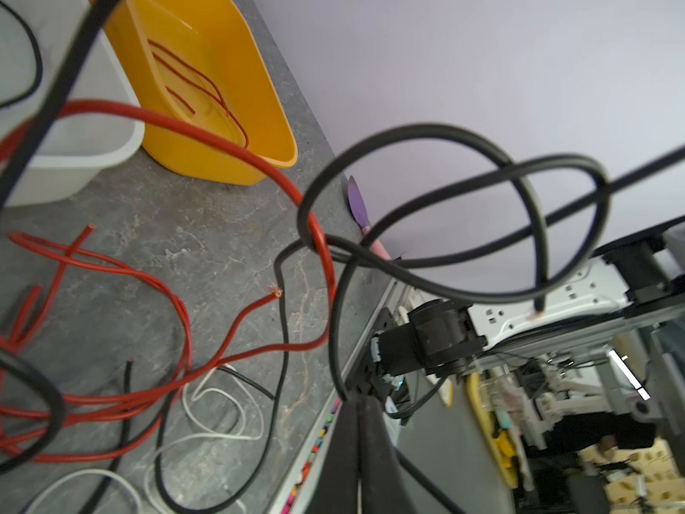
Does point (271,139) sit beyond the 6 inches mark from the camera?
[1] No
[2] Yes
2
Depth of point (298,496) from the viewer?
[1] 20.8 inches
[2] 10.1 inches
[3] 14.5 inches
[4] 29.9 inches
2
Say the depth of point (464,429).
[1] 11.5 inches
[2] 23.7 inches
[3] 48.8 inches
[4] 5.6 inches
2
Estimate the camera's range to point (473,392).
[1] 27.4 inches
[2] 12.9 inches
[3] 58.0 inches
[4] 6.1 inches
1
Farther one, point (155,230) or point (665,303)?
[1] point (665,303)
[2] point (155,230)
1
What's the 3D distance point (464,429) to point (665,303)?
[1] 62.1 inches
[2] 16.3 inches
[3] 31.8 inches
2
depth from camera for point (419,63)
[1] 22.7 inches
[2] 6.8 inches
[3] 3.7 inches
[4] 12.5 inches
1
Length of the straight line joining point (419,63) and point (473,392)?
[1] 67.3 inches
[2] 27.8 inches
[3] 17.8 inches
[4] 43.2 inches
2
